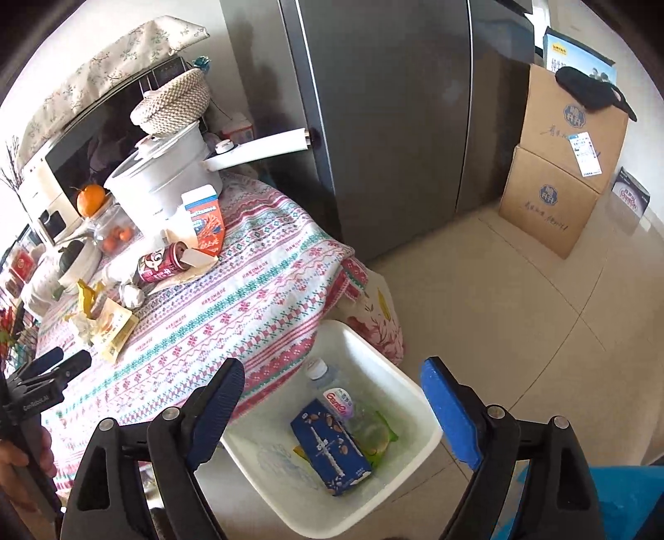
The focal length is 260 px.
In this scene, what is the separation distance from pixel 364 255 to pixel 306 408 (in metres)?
0.387

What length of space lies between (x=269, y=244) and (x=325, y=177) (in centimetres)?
20.1

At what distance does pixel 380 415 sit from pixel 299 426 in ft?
0.548

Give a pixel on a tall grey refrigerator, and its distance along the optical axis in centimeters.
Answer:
(394, 125), 40.8 centimeters

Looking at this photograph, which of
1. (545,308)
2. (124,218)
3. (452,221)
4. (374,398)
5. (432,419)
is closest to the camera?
(432,419)

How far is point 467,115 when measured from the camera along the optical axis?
457 mm

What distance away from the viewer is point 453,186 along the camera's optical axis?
2.046ft

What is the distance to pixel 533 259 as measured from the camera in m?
0.645

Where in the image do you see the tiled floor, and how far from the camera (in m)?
(519, 324), 0.540 m

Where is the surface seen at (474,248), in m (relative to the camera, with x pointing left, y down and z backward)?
(-0.438, -0.136, -0.702)

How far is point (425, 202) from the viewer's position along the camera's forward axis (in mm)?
614

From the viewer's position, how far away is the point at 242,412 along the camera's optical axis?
275 mm

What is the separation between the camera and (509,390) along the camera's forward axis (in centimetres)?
45.6

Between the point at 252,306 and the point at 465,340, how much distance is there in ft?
1.618

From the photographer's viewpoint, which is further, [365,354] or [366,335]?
[366,335]

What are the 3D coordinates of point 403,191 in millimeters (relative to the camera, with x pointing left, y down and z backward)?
(-161, -233, -546)

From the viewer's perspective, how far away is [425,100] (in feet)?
1.273

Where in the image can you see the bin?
[419,399]

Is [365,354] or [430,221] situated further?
[430,221]

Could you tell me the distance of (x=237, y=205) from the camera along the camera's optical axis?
0.443 metres
